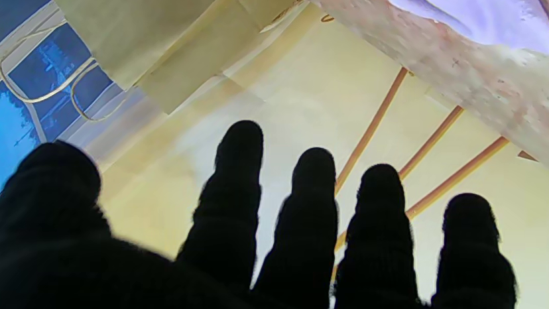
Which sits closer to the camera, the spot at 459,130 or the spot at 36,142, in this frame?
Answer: spot at 459,130
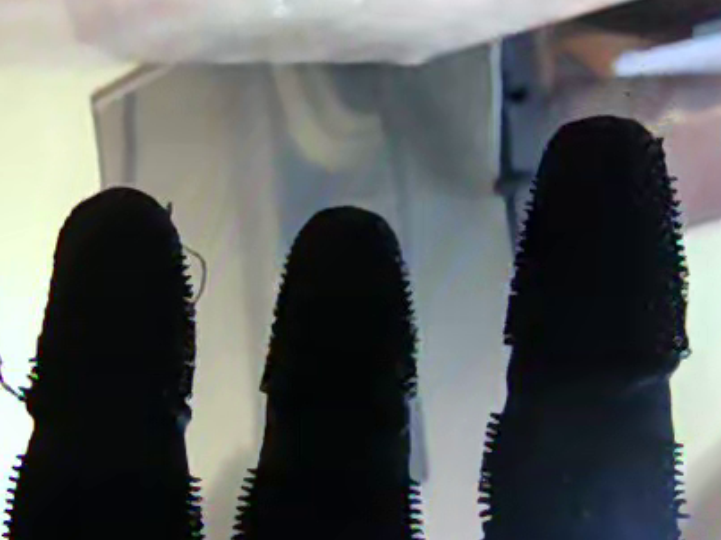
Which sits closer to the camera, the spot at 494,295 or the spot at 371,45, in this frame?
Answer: spot at 371,45
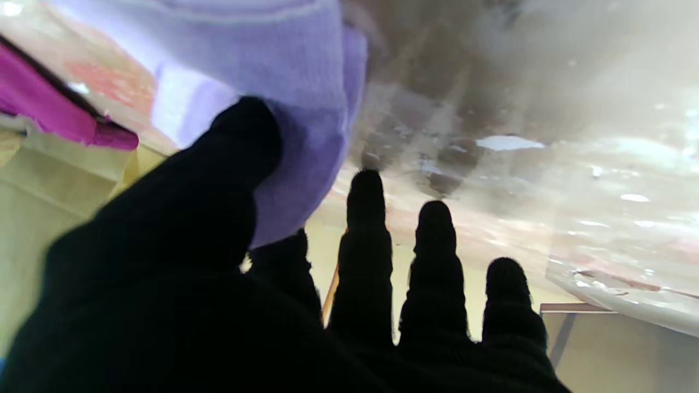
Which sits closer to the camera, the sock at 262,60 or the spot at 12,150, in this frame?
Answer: sock at 262,60
